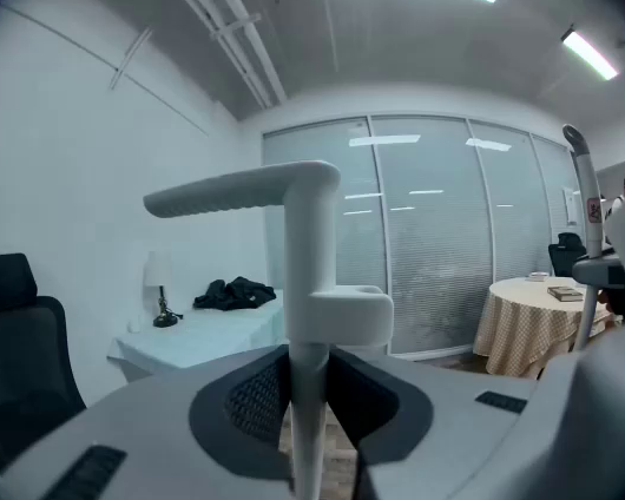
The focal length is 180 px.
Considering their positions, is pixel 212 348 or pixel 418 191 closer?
pixel 212 348

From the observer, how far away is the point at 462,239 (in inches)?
52.58

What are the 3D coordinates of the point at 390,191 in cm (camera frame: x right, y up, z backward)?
(68.7, 51.5, -146.3)

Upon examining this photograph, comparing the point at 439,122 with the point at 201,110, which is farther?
the point at 439,122

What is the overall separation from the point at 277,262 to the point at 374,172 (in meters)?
1.195

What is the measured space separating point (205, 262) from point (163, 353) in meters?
0.791

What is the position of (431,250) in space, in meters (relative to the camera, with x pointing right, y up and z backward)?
(1.027, 0.003, -1.391)

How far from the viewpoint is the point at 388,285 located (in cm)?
144.4

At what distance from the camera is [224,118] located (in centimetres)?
140.2

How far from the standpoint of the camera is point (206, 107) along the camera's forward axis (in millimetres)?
1147

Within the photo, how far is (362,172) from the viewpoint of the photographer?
150.7cm

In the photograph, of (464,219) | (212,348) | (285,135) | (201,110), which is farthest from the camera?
(285,135)

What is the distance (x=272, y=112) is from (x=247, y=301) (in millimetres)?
1895

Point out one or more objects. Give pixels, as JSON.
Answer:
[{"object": "handle", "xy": [307, 313]}]

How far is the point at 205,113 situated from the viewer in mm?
1142

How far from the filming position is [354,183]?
1519mm

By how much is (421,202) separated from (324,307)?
170.1 cm

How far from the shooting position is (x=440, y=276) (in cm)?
136.9
